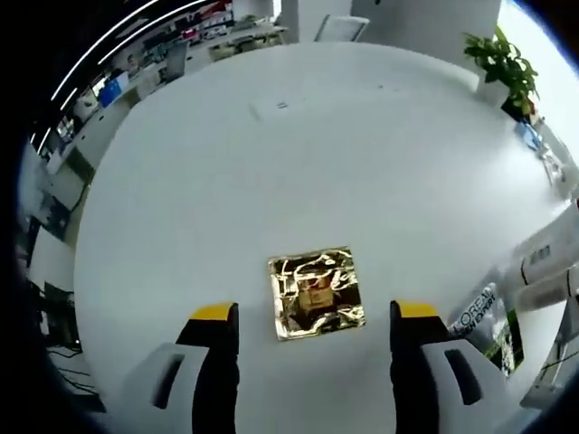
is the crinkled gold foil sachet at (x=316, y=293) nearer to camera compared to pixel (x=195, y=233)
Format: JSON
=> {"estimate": true}
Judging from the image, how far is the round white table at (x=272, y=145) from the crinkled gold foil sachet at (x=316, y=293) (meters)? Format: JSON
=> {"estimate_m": 0.161}
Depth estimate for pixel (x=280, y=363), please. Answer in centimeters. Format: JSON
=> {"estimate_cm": 10.8}
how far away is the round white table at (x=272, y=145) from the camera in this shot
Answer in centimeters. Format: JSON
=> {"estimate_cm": 20.1}
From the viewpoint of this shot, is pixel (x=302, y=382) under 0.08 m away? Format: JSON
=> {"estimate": false}
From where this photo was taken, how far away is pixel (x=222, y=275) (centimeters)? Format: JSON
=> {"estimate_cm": 13.8}
